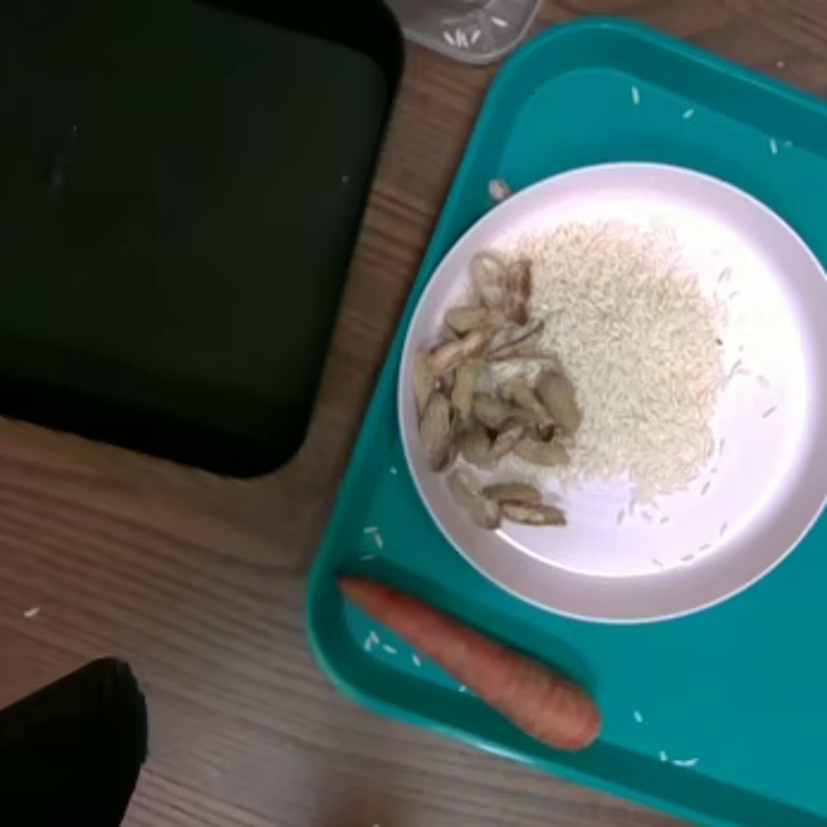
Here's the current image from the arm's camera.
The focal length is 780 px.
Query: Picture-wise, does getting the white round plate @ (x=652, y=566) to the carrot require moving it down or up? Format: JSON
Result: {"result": "down"}
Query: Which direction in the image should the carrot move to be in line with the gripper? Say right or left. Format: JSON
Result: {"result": "left"}
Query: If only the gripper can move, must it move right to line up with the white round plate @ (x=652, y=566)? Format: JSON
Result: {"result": true}
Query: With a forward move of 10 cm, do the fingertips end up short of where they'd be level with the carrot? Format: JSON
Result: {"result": true}
